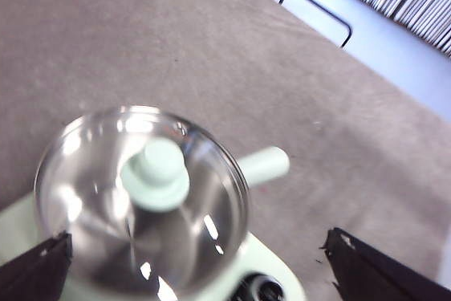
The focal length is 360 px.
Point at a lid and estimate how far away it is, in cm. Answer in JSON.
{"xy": [138, 247], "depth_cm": 24.6}
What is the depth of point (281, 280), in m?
0.355
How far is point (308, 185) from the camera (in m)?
0.522
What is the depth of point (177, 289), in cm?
23.2
